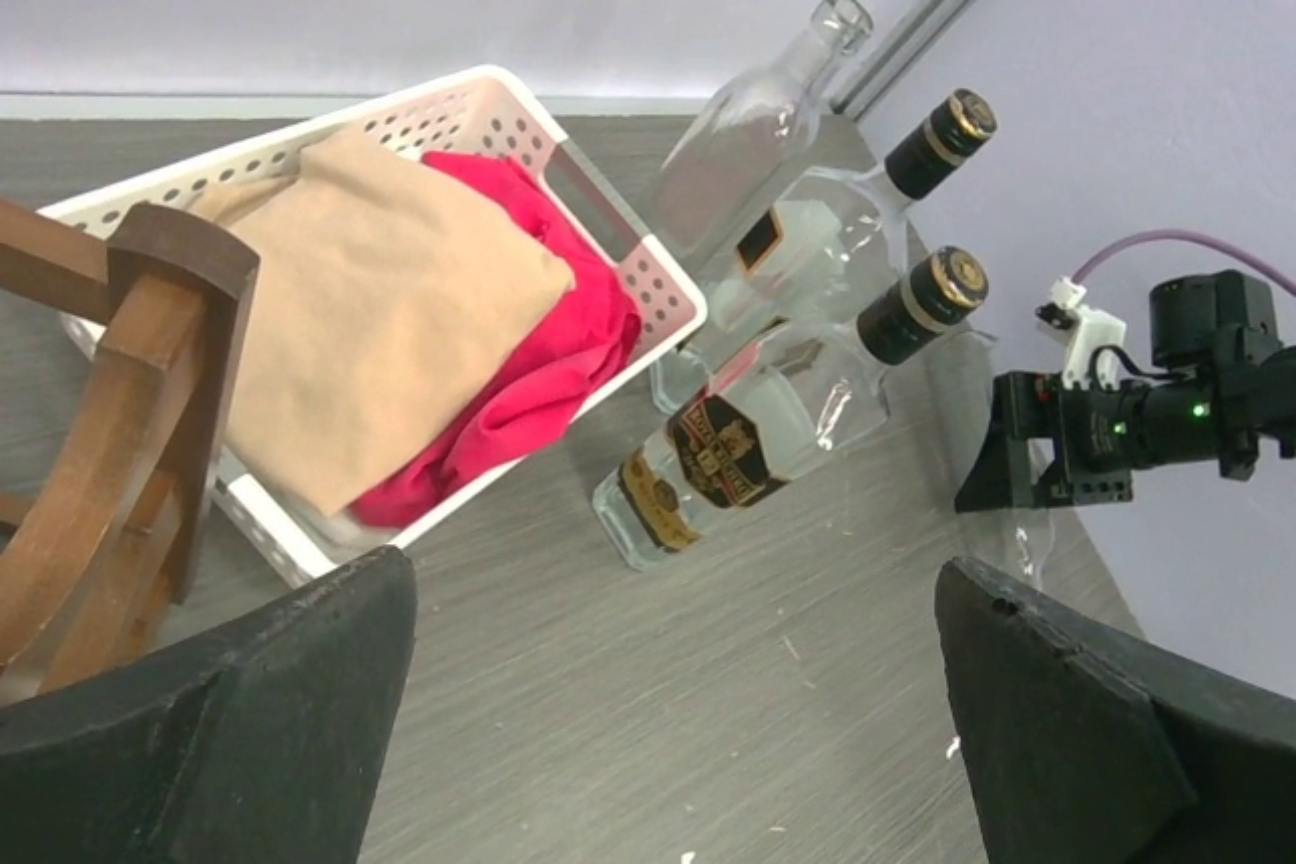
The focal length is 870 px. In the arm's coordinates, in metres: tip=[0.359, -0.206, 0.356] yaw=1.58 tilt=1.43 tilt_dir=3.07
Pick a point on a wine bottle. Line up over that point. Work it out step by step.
Wine bottle: pixel (754, 127)
Spot straight below the gripper: (331, 830)
Offset right in the image ≈ 0.120 m
Offset up in the image ≈ 0.339 m
Image right, in the arm's axes = (cos(yaw), sin(yaw)) = (cos(1.58), sin(1.58)) = (-0.009, 1.000)
Image up, in the arm's axes = (-sin(yaw), cos(yaw)) = (-1.000, -0.009)
Move = offset right · image right + offset up · image up = 0.120 · (-0.009, 1.000) + 0.339 · (-1.000, -0.009) = (-0.340, 0.117) m
New position = tip + move = (0.359, -0.206) + (-0.340, 0.117) = (0.019, -0.089) m
Distance to move = √((-0.340)² + 0.117²) = 0.360 m
Lined up to begin with (within 0.02 m)? 0.360 ≥ 0.02, so no
